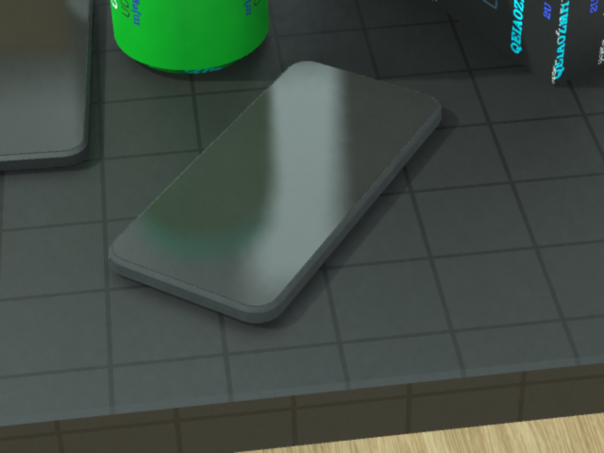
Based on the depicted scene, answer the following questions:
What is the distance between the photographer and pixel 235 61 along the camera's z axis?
692 millimetres

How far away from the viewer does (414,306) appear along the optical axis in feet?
1.865

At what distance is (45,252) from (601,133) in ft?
0.775

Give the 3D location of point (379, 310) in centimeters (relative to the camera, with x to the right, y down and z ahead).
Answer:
(2.9, 3.1, 56.7)

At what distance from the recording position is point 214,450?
21.66 inches

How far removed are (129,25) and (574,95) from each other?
197mm

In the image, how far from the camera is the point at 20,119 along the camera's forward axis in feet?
2.136

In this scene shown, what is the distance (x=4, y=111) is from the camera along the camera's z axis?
656mm

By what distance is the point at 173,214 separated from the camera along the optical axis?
1.967 feet

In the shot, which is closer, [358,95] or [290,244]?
[290,244]

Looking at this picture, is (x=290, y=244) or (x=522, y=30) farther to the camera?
(x=522, y=30)

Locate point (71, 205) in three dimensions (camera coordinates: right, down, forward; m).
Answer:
(-0.093, -0.009, 0.619)

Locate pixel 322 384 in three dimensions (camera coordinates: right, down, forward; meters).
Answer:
(0.007, 0.055, 0.539)

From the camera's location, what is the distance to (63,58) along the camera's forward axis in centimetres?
68.6

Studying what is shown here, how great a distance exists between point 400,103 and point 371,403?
15.9cm

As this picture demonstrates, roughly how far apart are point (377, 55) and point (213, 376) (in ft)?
0.698

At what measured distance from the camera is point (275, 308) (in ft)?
1.836

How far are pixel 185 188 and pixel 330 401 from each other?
0.119 metres

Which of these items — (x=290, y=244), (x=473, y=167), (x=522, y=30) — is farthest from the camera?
(x=522, y=30)

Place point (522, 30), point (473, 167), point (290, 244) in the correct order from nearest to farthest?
point (290, 244) → point (473, 167) → point (522, 30)

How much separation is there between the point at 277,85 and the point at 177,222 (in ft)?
0.326

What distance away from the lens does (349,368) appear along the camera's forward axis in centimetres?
54.4

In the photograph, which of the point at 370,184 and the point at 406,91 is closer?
the point at 370,184
